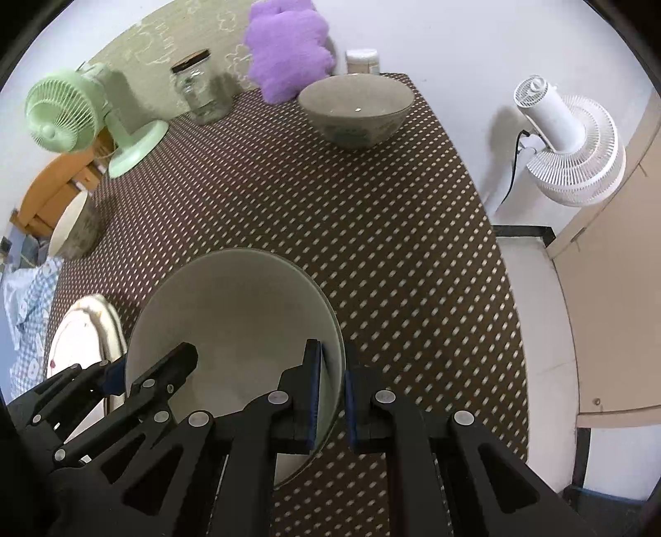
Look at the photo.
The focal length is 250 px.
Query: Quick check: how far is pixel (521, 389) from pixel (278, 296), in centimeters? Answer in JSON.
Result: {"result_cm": 20.7}
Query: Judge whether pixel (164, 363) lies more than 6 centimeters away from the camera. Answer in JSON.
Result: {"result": true}
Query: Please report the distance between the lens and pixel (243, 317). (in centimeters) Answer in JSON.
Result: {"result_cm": 14.0}
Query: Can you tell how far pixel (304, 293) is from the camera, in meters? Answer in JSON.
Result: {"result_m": 0.117}
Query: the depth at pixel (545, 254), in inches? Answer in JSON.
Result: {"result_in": 36.0}
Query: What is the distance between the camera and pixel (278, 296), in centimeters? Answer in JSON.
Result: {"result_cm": 12.8}
